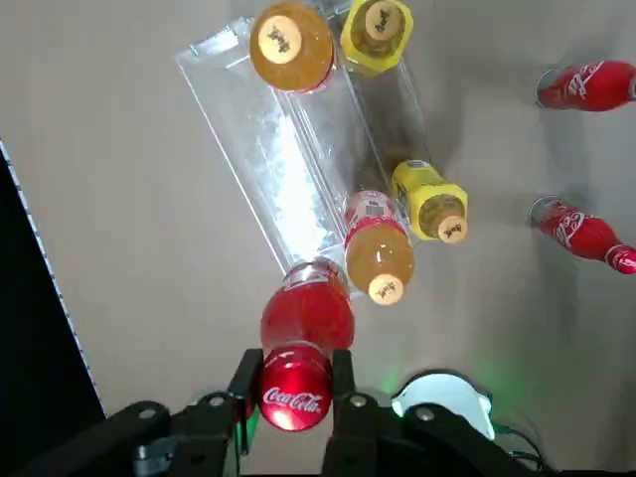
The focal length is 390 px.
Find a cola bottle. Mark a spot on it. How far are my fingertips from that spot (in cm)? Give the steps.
Where the fingertips would meet: at (299, 369), depth ≈ 15.6 cm
Cola bottle: at (308, 315), depth ≈ 18.0 cm
Forward = object depth - fingertip depth = 18.0 - 15.6 = 2.4 cm
Right of the fingertips ≈ 0.3 cm
Down from the fingertips ≈ -1.7 cm
Straight-line distance = √(forward² + right² + down²) = √(2.4² + 0.3² + (-1.7)²) = 3.0 cm
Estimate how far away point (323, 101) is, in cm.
53.8
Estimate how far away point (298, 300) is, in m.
0.190
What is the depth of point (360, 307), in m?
0.659
